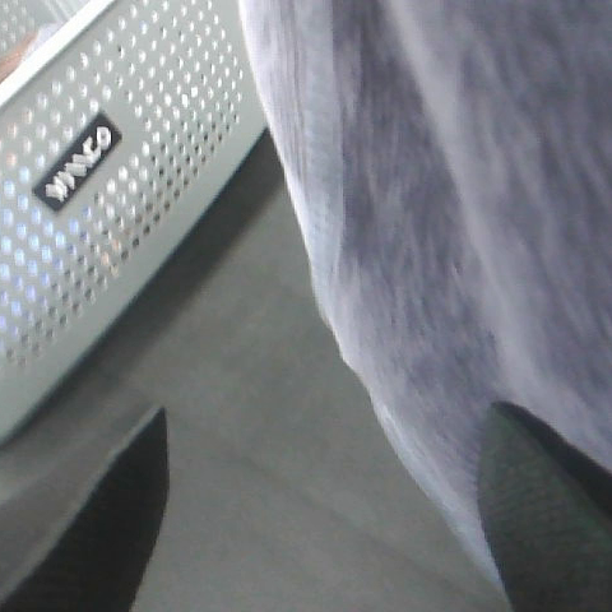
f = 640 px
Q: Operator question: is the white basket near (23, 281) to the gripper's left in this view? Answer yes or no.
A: yes
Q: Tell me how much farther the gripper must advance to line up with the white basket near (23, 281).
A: 222mm
